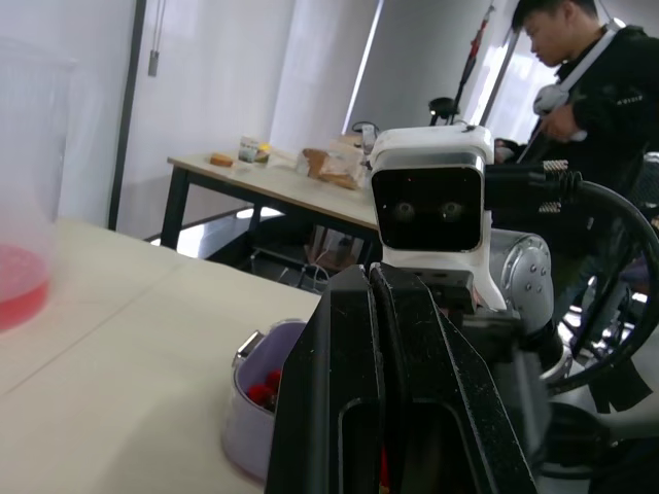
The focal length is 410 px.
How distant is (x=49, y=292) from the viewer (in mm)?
466

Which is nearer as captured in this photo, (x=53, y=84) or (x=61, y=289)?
(x=53, y=84)

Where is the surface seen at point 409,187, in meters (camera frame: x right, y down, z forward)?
(0.030, -0.023, 0.160)

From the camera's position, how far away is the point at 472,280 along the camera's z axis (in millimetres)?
180

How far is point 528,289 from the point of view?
0.260m

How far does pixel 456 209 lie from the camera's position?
0.159 metres

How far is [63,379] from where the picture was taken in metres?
0.355

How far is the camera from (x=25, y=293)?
40.2 centimetres

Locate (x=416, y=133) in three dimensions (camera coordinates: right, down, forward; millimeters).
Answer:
(33, -44, 160)

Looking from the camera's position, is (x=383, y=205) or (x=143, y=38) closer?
(x=383, y=205)

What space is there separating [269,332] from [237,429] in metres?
0.091

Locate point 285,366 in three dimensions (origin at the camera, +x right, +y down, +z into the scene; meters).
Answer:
(-0.008, 0.020, 0.066)

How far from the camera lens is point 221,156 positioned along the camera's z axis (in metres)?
1.472

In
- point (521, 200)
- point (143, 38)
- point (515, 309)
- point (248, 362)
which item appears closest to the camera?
point (521, 200)

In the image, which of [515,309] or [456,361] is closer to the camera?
[456,361]

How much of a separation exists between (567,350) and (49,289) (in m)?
0.533

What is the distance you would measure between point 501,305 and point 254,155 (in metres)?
1.555

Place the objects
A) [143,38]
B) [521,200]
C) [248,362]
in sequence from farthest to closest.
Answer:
[143,38] → [248,362] → [521,200]

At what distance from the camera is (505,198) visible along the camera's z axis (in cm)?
15.4

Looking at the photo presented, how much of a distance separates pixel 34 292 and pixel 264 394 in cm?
27.0

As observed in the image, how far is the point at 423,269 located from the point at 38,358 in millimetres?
376

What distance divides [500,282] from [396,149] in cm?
13.0

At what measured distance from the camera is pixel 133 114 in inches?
45.31
